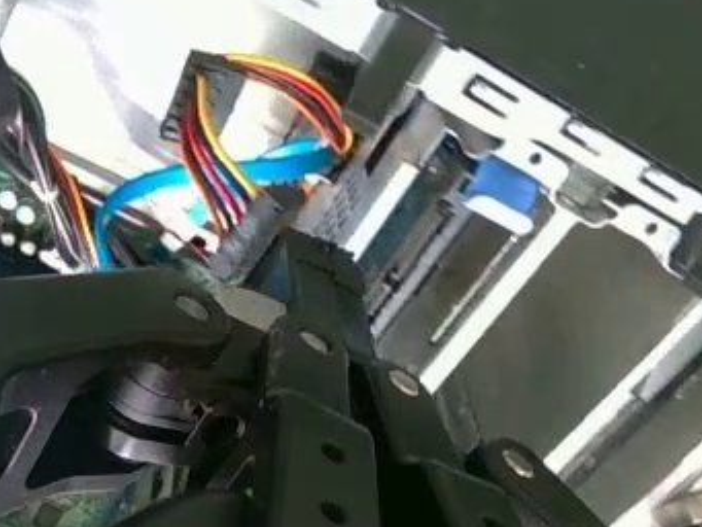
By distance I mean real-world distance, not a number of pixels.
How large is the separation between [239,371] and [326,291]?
3.4 centimetres

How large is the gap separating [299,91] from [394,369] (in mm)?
129

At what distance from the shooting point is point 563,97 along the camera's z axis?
6.91 inches

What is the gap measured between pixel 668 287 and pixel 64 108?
24.7cm

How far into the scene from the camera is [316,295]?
0.144 metres

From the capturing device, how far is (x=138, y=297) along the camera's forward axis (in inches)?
4.20

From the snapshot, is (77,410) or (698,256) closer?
(77,410)

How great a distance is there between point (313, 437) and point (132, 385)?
0.027 m

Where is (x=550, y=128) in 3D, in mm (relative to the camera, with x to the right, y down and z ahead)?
(42, -29, 184)

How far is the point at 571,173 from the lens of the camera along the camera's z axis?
20.7 cm

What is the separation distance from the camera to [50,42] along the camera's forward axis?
13.02 inches

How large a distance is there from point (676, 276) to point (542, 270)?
9.9 cm

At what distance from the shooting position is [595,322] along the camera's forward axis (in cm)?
27.6

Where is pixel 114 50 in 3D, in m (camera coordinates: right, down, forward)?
(-0.097, -0.088, 0.334)

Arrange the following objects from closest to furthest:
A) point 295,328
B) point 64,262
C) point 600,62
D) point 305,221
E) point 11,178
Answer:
point 295,328 < point 600,62 < point 305,221 < point 64,262 < point 11,178

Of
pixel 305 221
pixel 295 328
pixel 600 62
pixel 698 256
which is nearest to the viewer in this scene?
pixel 295 328

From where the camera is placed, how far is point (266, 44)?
33.9 centimetres

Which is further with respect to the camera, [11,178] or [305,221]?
[11,178]

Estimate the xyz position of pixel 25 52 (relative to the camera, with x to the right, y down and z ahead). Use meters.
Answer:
(-0.135, -0.088, 0.332)

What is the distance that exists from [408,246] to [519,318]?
0.126m

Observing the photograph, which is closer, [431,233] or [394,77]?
[394,77]

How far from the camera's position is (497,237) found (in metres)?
0.215

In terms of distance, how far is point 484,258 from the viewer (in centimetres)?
21.8
